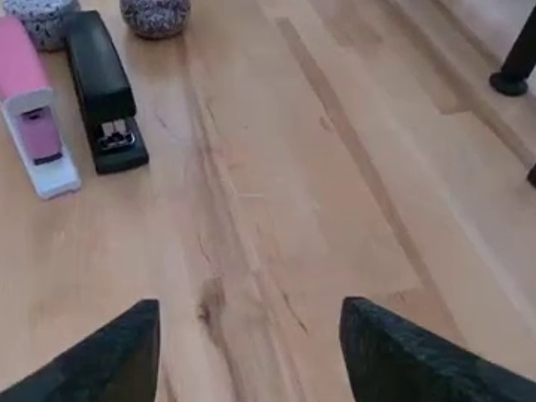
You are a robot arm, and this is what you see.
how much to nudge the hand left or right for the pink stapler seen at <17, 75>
left by 12.2 cm
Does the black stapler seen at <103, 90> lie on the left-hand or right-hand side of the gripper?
left
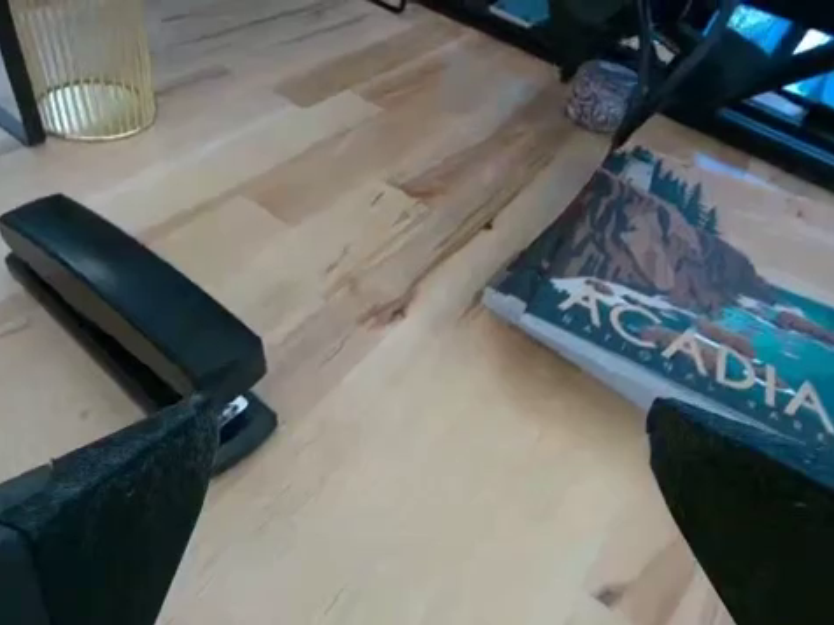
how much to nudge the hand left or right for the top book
right by 16.1 cm
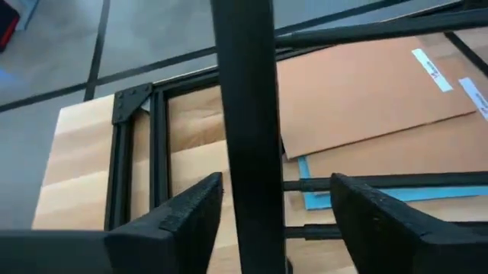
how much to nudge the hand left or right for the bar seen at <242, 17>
left by 1.1 cm
